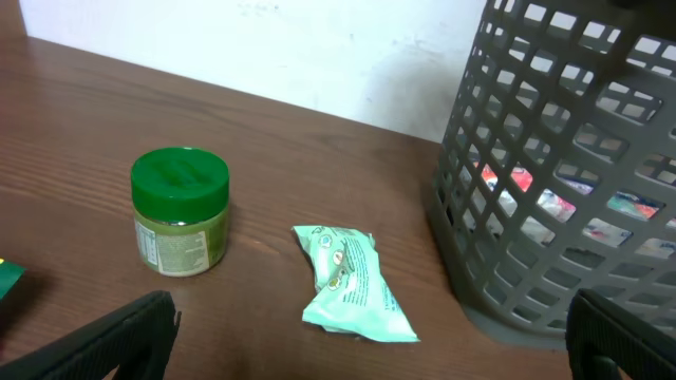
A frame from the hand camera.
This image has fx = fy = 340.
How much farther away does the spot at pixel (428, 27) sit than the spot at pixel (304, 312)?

about 28.1 cm

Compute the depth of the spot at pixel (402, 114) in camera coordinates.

about 60.1 cm

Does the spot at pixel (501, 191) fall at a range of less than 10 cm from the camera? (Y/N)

N

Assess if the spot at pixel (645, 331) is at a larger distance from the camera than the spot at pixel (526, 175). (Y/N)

N

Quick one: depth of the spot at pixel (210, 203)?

about 24.0 cm

